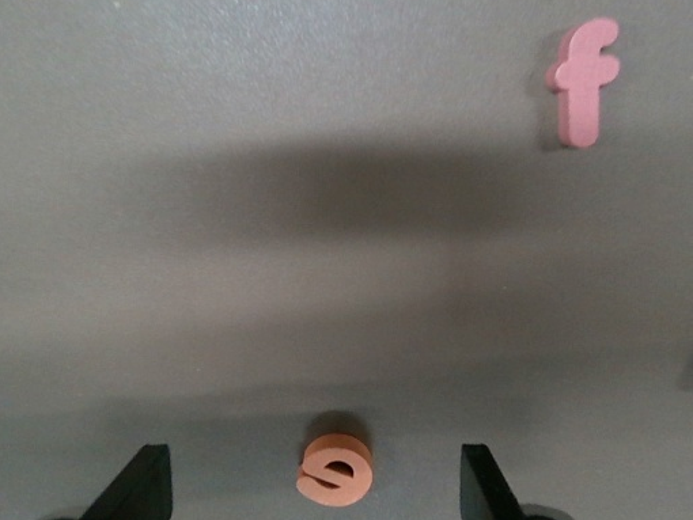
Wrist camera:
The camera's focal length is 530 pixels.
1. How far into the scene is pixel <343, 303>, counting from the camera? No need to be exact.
Its depth is about 0.17 meters.
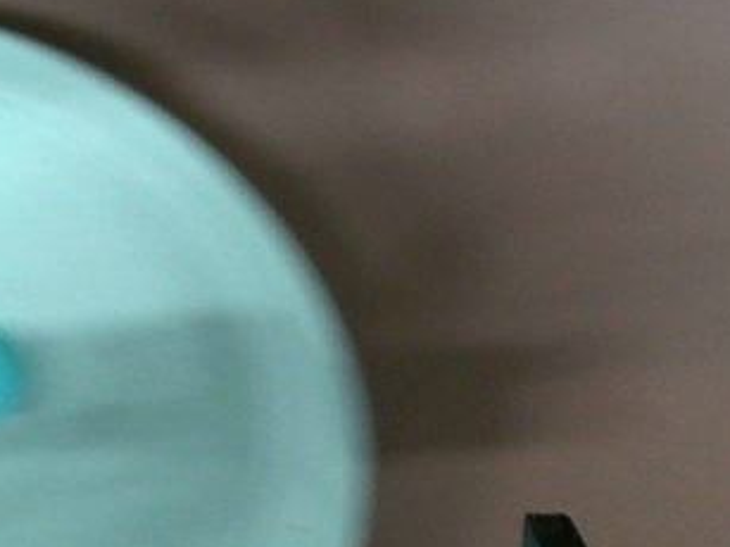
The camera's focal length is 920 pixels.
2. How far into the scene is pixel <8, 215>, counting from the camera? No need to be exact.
Its depth is about 0.19 meters.
